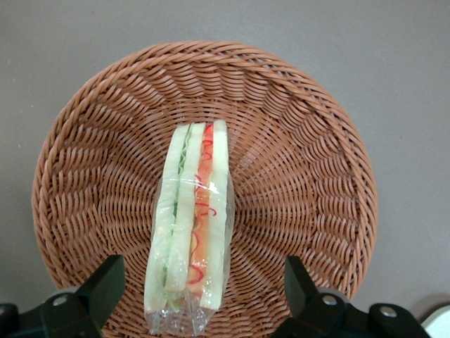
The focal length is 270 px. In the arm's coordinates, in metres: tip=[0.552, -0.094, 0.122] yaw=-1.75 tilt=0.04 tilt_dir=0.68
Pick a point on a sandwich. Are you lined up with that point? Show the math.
Sandwich: pixel (191, 226)
Going straight down, the gripper lands at: (207, 255)
Gap right in the image ≈ -0.012 m
Gap up in the image ≈ 0.015 m
Image right, in the arm's axes = (cos(yaw), sin(yaw)) = (cos(-1.75), sin(-1.75)) = (-0.178, -0.984)
Image up, in the arm's axes = (-sin(yaw), cos(yaw)) = (0.984, -0.178)
Move = gap right * image right + gap up * image up = -0.012 * (-0.178, -0.984) + 0.015 * (0.984, -0.178) = (0.017, 0.009) m
New position = tip + move = (0.552, -0.094) + (0.017, 0.009) = (0.569, -0.085) m
Length of the move = sqrt(0.017^2 + 0.009^2) = 0.019 m
Lined up (within 0.02 m)? 0.019 < 0.02, so yes
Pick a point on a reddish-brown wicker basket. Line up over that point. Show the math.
Reddish-brown wicker basket: pixel (302, 176)
Going straight down, the gripper lands at: (207, 255)
Gap right in the image ≈ 0.082 m
Gap up in the image ≈ 0.034 m
Image right, in the arm's axes = (cos(yaw), sin(yaw)) = (cos(-1.75), sin(-1.75)) = (-0.178, -0.984)
Image up, in the arm's axes = (-sin(yaw), cos(yaw)) = (0.984, -0.178)
Move = gap right * image right + gap up * image up = 0.082 * (-0.178, -0.984) + 0.034 * (0.984, -0.178) = (0.019, -0.087) m
New position = tip + move = (0.552, -0.094) + (0.019, -0.087) = (0.571, -0.181) m
Length of the move = sqrt(0.019^2 + (-0.087)^2) = 0.089 m
Already lined up (within 0.02 m)? 0.089 >= 0.02, so no
